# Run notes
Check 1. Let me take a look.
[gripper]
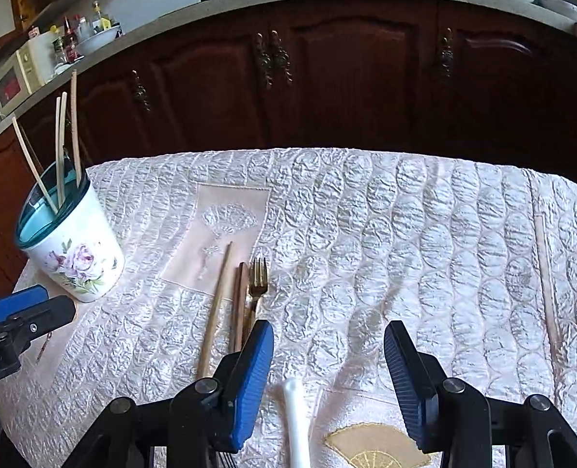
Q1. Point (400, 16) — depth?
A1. Approximately 51.7 centimeters.

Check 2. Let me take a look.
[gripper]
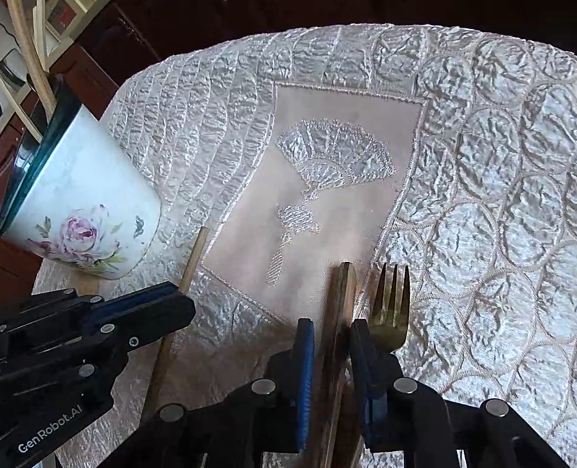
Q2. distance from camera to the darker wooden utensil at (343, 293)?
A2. Approximately 13.0 centimeters.

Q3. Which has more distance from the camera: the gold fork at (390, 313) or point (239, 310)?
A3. Point (239, 310).

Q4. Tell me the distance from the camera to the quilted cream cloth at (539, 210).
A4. Approximately 9.7 centimeters.

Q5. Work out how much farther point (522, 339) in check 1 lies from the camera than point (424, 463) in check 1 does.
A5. Approximately 3.7 centimeters.

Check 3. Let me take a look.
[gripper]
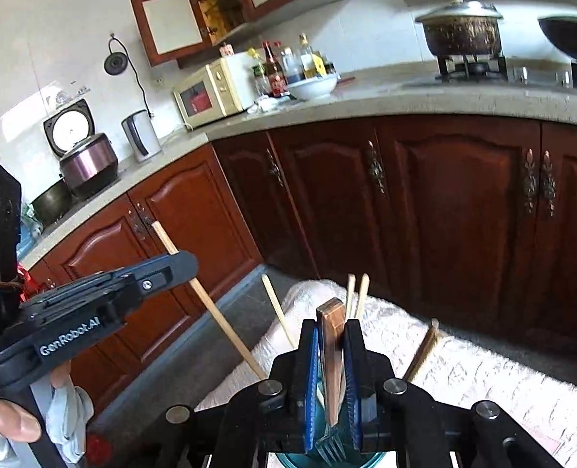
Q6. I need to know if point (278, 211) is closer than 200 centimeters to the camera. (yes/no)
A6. Yes.

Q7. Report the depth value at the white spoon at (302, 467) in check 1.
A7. Approximately 15.3 centimeters.

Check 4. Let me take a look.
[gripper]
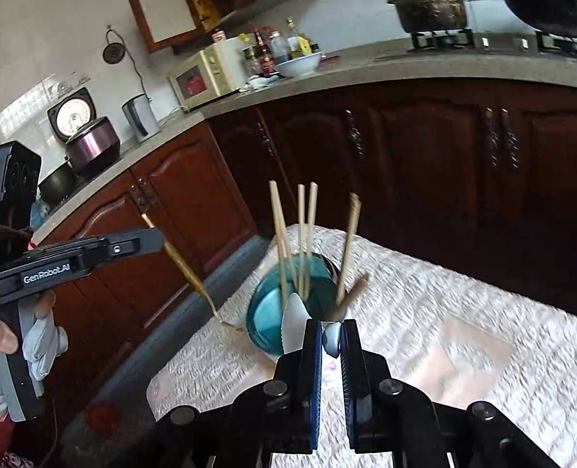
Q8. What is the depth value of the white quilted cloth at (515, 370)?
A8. Approximately 24.2 centimeters.

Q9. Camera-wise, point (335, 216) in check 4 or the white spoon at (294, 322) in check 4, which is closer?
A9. The white spoon at (294, 322) in check 4.

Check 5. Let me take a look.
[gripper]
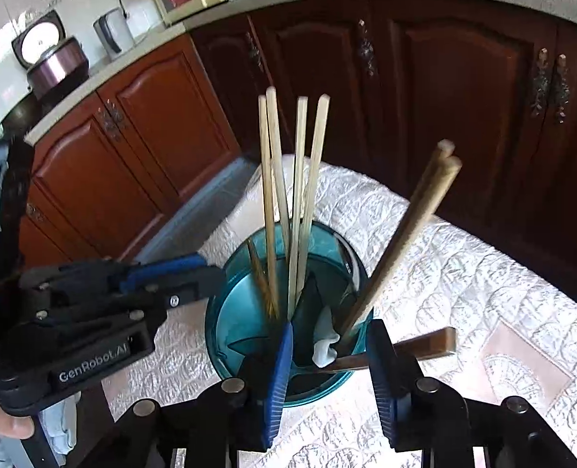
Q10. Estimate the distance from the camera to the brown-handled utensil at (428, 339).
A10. Approximately 9.6 centimeters.

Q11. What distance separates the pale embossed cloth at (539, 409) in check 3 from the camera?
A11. Approximately 19.4 centimeters.

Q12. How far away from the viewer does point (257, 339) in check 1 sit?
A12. Approximately 10.3 centimeters.

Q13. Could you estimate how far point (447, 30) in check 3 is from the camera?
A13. Approximately 53.7 centimeters.

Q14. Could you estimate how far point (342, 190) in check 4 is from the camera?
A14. Approximately 103.0 centimeters.

